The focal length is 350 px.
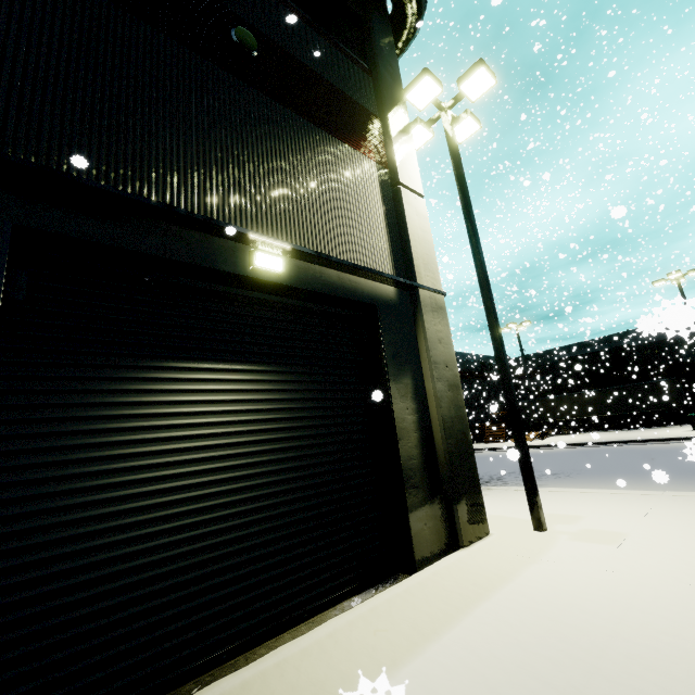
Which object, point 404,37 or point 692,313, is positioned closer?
point 692,313

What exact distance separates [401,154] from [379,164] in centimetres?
76

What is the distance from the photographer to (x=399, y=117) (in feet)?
28.1

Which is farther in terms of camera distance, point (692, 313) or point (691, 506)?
point (691, 506)

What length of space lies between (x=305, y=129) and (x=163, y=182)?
326 centimetres

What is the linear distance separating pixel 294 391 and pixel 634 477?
1247 centimetres

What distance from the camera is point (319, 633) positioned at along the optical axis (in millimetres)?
3842

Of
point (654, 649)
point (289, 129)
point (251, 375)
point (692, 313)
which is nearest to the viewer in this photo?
point (692, 313)

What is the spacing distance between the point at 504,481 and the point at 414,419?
370 inches

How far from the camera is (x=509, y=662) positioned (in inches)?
119

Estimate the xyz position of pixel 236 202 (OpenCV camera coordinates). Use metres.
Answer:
(-1.60, -2.09, 5.00)

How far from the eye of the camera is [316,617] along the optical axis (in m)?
4.49

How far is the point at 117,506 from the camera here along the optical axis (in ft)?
11.5

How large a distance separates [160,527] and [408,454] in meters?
3.81

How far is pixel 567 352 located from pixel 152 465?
55.4 m

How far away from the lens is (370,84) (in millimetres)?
8531

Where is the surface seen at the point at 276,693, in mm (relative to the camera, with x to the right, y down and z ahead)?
(-613, 2982, 2996)

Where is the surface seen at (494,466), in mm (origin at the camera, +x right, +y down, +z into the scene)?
(7635, 6170, 18031)

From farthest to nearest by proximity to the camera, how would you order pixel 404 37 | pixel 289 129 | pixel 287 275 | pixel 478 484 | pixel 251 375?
pixel 404 37
pixel 478 484
pixel 289 129
pixel 287 275
pixel 251 375

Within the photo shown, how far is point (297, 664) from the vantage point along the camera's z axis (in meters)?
3.35

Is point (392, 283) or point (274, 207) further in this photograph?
point (392, 283)

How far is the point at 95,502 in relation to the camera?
134 inches

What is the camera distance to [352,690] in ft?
9.59
